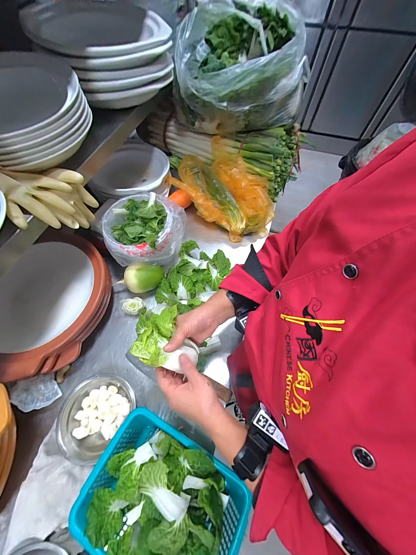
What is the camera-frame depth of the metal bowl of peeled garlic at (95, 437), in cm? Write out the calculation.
Edge pixels: (120, 377), (64, 456)
True size parallel to the image plane ≈ 23.5 cm
Apparent size = √((120 − 64)² + (456 − 377)²) = 97 px
Focal length ≈ 210 px
Distance from the camera = focal length × true size ÷ apparent size = 210 × 23.5 ÷ 97 = 50.9 cm
